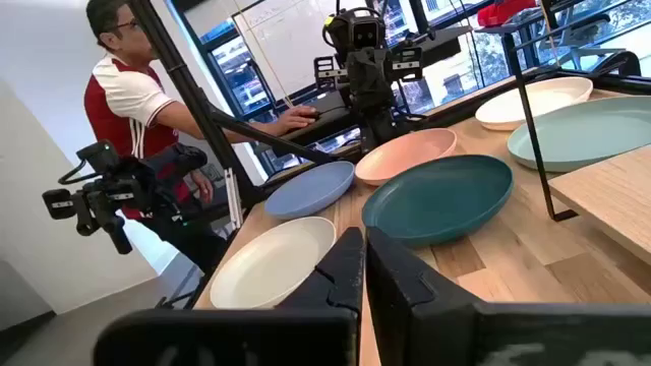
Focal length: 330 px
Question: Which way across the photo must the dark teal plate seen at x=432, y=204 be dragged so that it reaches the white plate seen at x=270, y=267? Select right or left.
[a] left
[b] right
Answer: a

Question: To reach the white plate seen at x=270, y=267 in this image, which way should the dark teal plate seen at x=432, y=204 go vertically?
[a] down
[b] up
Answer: a

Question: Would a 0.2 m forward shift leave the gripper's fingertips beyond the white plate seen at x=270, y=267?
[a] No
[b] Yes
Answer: a

